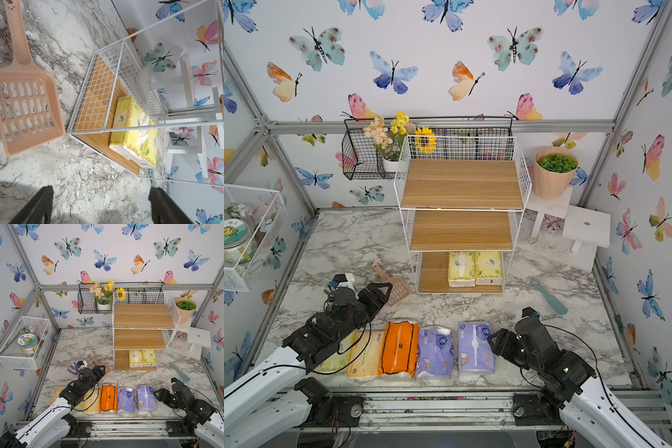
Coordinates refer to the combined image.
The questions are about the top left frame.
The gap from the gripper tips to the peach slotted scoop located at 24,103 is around 16.6 cm.
